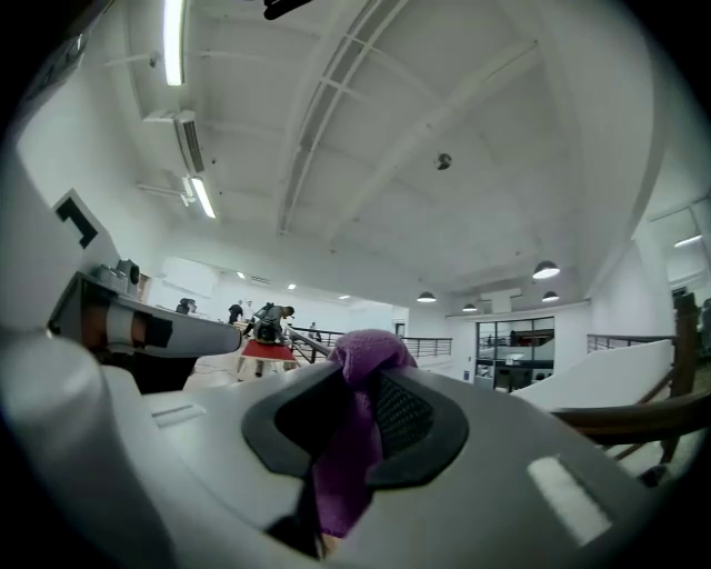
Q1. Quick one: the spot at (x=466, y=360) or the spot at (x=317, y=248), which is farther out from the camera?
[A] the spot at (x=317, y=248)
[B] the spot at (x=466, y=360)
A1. B

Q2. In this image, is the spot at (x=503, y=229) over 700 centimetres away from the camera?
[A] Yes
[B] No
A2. B

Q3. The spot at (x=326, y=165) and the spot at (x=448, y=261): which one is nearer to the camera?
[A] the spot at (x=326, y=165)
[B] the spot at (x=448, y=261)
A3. A

